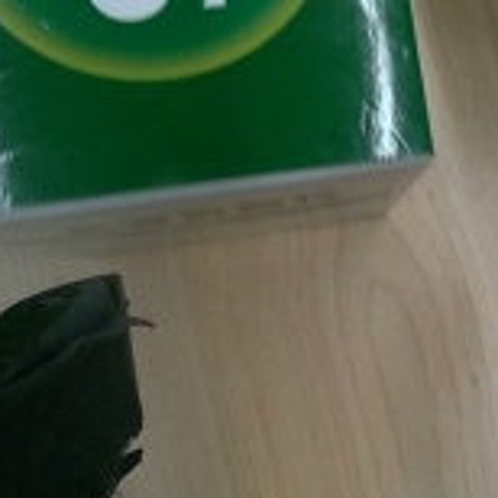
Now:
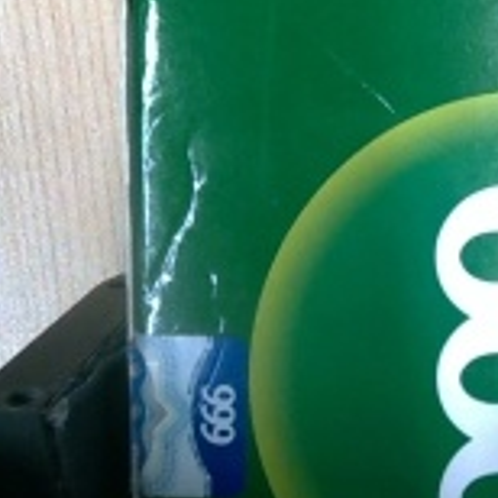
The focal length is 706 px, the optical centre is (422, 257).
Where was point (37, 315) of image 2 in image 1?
out of view
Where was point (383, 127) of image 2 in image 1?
out of view
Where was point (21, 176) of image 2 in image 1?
out of view
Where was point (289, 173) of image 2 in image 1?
out of view
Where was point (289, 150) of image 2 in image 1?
out of view
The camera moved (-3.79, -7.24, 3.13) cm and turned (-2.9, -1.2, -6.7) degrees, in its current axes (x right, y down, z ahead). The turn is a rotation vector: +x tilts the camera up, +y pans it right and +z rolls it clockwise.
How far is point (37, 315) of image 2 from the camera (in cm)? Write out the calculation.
In image 1: out of view, so can't triangulate
Depth by eye ≈ 13.4 cm
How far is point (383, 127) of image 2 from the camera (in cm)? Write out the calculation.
In image 1: out of view, so can't triangulate
Depth by eye ≈ 5.9 cm
